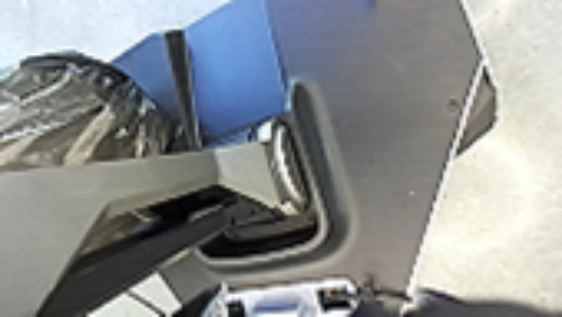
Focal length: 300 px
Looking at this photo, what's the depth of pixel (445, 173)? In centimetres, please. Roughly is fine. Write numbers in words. Thirty-five centimetres
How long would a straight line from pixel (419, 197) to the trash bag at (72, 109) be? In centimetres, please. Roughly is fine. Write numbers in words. Thirty-nine centimetres
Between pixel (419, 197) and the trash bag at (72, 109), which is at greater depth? Pixel (419, 197)
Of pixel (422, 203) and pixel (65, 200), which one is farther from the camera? Pixel (422, 203)
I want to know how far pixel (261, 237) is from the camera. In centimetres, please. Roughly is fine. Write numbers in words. Forty-three centimetres
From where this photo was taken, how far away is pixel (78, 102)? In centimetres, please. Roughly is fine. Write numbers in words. Thirty-one centimetres
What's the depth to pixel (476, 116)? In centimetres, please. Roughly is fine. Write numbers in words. Thirty-seven centimetres
